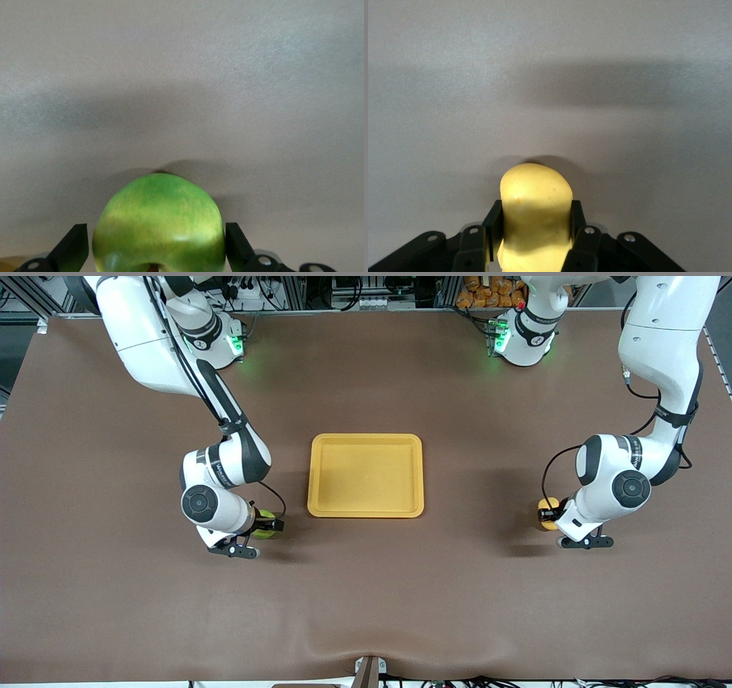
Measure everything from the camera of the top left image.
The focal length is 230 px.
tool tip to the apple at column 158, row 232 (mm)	45
